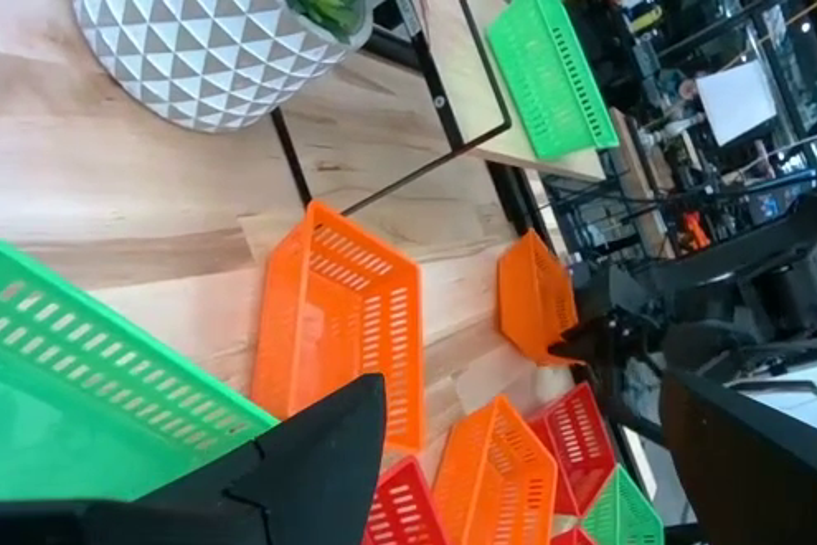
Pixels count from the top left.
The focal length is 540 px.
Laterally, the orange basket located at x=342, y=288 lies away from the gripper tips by 4.6 inches left.
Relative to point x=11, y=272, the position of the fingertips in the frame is lower.
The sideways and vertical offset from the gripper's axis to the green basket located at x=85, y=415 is 7.8 inches left and 3.3 inches down.
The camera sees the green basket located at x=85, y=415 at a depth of 10.0 inches.
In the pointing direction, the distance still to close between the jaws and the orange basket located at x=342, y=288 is 12.3 inches.
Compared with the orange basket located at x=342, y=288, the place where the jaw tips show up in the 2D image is lower.
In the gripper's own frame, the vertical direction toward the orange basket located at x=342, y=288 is down.
